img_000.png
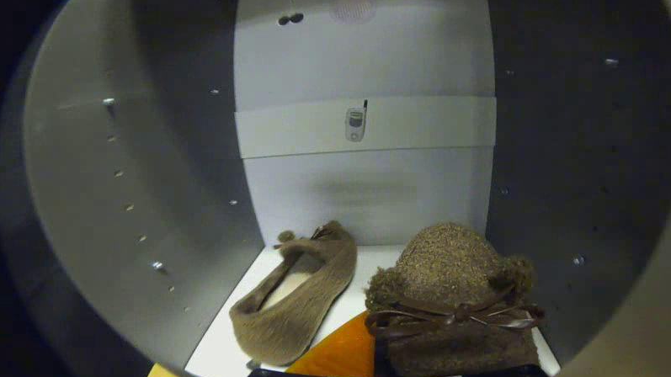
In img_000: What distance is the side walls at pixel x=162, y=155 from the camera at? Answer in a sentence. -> The range from the camera to the side walls at pixel x=162, y=155 is 0.240 m.
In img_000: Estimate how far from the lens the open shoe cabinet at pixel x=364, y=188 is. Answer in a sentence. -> The estimated depth of the open shoe cabinet at pixel x=364, y=188 from the camera is 0.370 m.
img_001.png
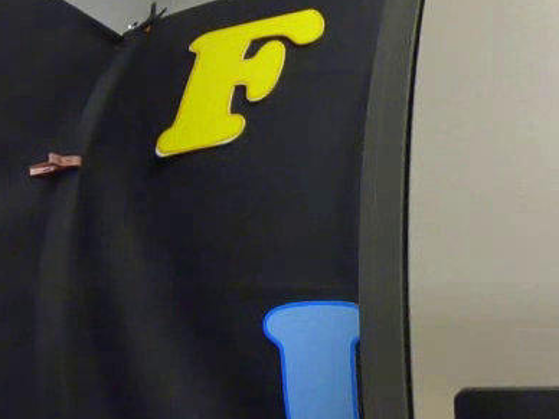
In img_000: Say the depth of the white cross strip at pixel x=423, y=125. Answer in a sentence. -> The white cross strip at pixel x=423, y=125 is at a depth of 0.324 m.
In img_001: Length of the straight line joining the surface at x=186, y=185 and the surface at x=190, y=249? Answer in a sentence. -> The estimated distance from the surface at x=190, y=249 to the surface at x=186, y=185 is 0.127 m.
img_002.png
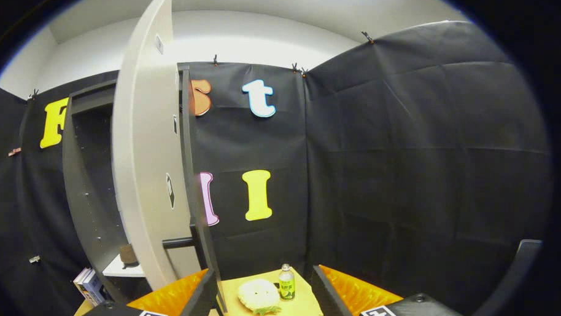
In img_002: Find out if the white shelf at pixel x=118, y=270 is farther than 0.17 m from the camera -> yes
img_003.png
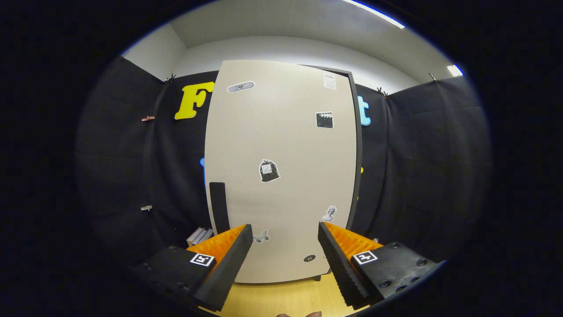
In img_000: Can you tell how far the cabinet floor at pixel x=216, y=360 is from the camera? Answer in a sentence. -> The range from the camera to the cabinet floor at pixel x=216, y=360 is 0.199 m.
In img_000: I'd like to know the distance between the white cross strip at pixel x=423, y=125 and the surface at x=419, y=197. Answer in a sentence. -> The vector from the white cross strip at pixel x=423, y=125 to the surface at x=419, y=197 has a length of 0.110 m.
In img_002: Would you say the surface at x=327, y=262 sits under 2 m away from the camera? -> yes
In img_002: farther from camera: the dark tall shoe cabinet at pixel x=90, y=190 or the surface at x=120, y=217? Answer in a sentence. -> Of the dark tall shoe cabinet at pixel x=90, y=190 and the surface at x=120, y=217, the camera is farther from the surface at x=120, y=217.
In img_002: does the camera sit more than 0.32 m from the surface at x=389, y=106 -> yes
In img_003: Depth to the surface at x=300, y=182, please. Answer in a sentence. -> From the lens, the surface at x=300, y=182 is about 0.319 m away.
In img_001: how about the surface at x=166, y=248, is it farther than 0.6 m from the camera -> yes
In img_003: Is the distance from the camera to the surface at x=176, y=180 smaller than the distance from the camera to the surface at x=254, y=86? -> no
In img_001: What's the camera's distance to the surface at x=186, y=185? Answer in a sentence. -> The range from the camera to the surface at x=186, y=185 is 0.805 m.
